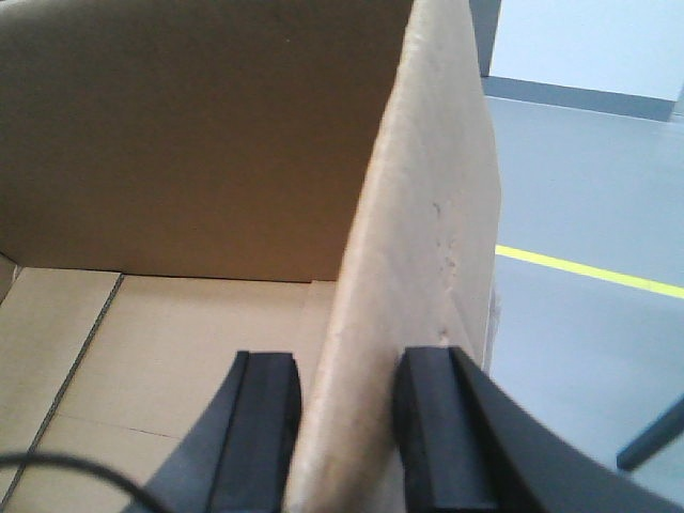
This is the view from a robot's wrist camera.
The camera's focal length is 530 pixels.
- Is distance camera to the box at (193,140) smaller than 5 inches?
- no
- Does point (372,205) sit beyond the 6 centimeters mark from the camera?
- yes
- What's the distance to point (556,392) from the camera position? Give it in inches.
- Point (556,392) sits about 44.5 inches away.
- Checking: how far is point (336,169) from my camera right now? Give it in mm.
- 267 millimeters, roughly.
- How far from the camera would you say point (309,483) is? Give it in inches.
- I'd say 3.2 inches.
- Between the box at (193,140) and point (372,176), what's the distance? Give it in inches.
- Approximately 6.7 inches.
